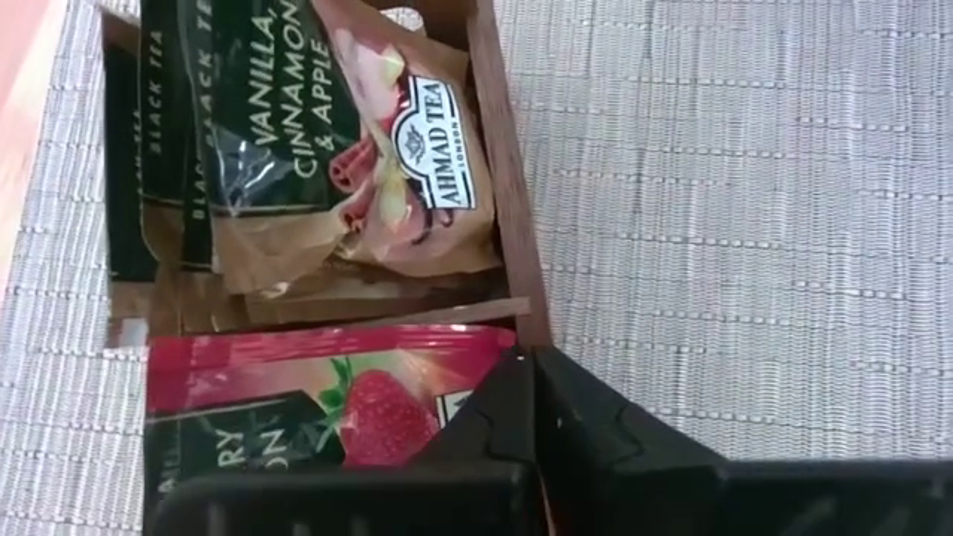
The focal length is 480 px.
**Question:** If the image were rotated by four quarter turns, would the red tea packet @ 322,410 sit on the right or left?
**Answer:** Left

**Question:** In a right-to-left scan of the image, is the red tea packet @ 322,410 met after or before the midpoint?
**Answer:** After

